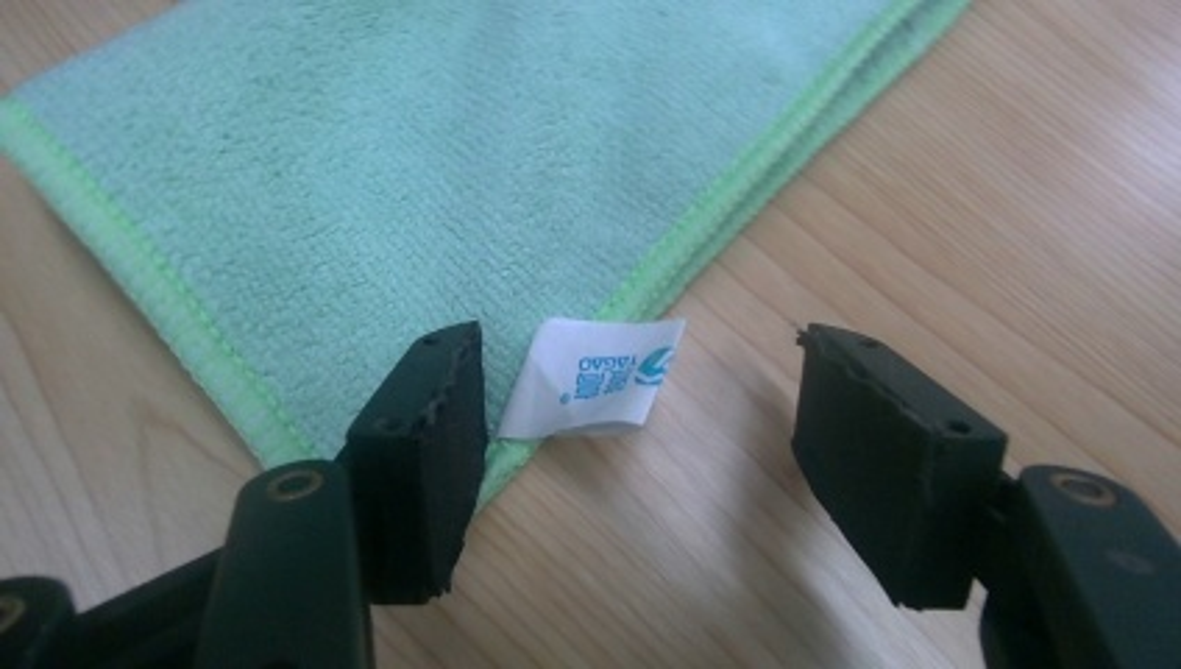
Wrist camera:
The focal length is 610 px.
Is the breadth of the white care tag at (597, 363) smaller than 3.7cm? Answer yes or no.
yes
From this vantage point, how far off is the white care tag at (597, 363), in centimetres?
9.2cm
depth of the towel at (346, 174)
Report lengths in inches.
4.6in
